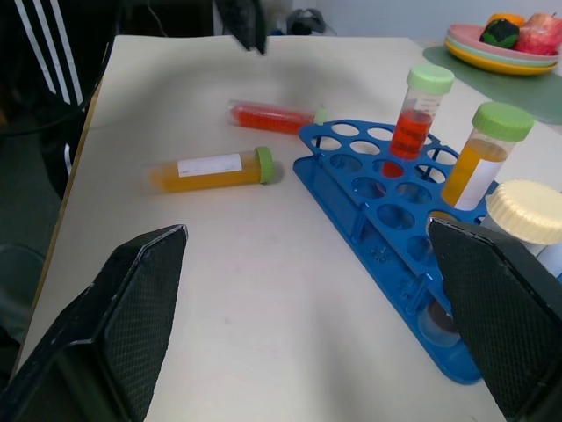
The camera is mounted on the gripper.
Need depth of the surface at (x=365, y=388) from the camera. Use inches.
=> Close to 8.0 in.
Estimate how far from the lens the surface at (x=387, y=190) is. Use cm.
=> Looks like 27.1 cm.
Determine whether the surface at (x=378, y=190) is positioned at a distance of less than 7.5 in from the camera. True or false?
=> false
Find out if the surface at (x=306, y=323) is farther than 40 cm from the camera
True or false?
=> false
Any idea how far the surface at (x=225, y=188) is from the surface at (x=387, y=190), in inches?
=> They're about 5.7 in apart.
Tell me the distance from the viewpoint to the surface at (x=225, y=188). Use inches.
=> It's roughly 12.8 in from the lens.
